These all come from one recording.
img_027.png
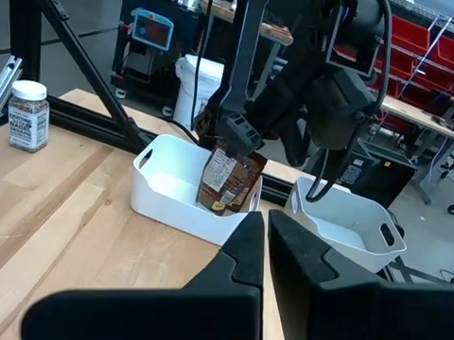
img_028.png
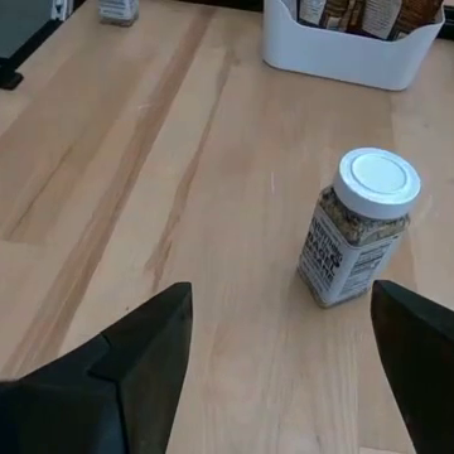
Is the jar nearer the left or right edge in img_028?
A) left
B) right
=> B
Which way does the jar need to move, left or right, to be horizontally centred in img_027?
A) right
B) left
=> A
